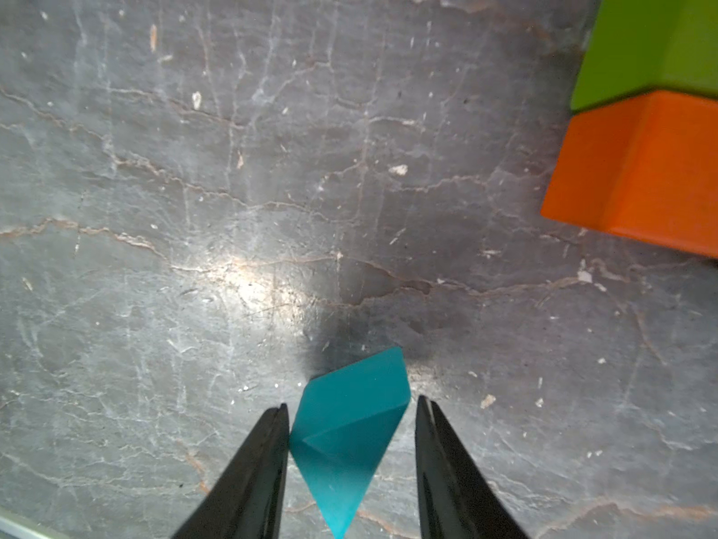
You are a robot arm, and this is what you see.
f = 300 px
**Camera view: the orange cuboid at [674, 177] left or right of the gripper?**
Right

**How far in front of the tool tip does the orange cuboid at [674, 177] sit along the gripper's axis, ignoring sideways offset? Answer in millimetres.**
About 9 mm

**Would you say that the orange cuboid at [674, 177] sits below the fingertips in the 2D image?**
No

